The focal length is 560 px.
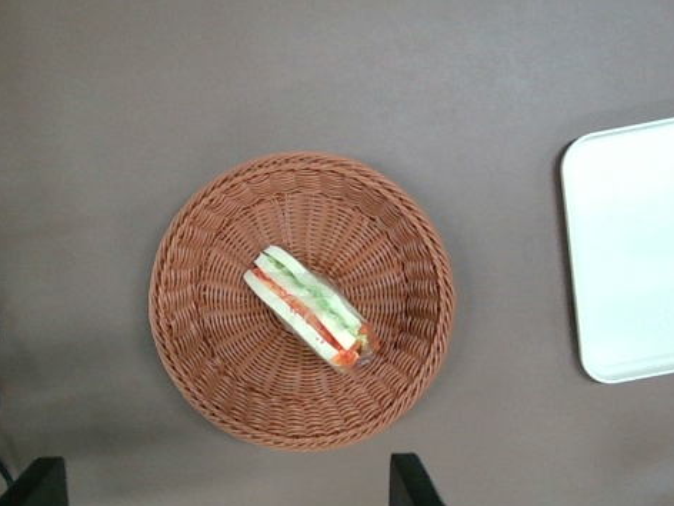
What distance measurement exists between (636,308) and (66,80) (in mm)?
636

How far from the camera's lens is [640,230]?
59.8 cm

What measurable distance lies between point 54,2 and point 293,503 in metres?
0.58

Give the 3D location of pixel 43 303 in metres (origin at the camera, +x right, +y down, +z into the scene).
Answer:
(-0.315, 0.054, 0.569)

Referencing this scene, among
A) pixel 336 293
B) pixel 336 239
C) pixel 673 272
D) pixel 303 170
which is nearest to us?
pixel 336 293

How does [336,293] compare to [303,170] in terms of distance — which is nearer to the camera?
[336,293]

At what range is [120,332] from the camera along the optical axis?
57.7 cm

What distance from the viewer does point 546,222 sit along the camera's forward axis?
0.59 metres

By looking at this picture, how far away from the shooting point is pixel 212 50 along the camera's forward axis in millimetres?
550

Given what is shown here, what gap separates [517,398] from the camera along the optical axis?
24.24 inches

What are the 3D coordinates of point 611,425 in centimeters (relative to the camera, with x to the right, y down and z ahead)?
(30.4, 19.2, 62.6)

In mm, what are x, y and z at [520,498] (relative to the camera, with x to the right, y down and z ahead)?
(208, 279, 630)

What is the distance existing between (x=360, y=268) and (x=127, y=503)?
37.8 centimetres

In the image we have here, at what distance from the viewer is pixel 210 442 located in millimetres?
599

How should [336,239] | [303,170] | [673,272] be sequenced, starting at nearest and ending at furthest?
[303,170]
[336,239]
[673,272]

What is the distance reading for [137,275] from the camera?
571mm

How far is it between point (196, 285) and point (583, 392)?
1.429 ft

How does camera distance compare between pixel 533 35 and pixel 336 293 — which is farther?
pixel 533 35

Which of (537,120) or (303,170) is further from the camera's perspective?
(537,120)

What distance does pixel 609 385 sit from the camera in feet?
2.04

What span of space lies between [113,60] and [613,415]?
25.59 inches

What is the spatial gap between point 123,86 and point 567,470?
0.63m

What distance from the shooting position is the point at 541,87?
22.66 inches
